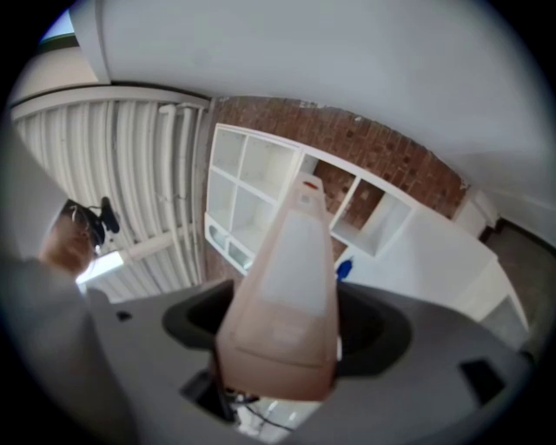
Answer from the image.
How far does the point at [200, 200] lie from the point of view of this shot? 63.0 inches.
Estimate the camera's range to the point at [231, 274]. 70.5 inches.
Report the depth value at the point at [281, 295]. 2.7 inches.
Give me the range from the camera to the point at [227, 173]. 30.1 inches.
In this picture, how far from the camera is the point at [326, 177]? 30.1 inches.
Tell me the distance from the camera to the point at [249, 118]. 35.4 inches.
